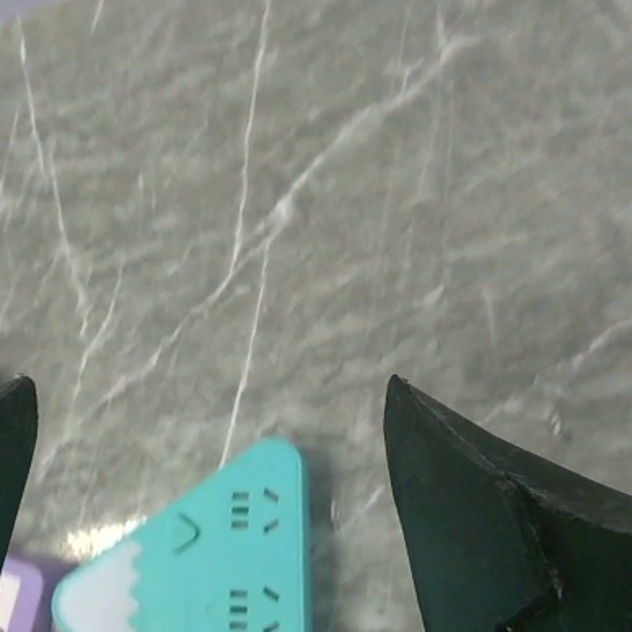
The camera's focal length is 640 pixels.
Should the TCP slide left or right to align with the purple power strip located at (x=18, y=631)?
left
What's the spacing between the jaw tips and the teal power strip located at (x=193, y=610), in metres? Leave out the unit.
0.171
